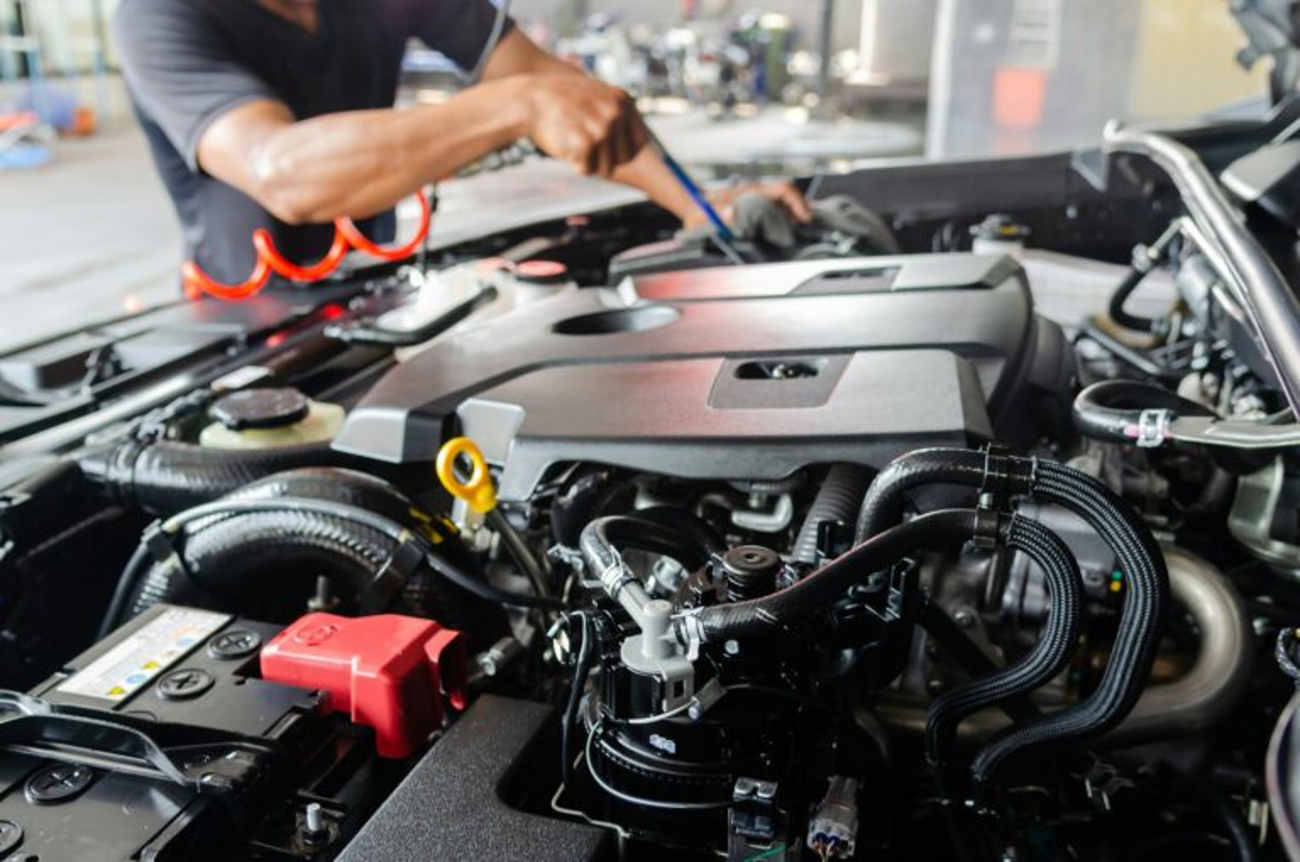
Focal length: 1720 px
estimated depth of the red battery terminal cover near (x=374, y=671) (centimeters) = 110
extra depth of the black plastic engine cover near (x=721, y=371) over pixel (x=666, y=717) (centimeters) = 25
depth reading for pixel (x=760, y=529) (centimeters) = 123
the red coiled hose near (x=298, y=271) camera range (centimeters) = 187
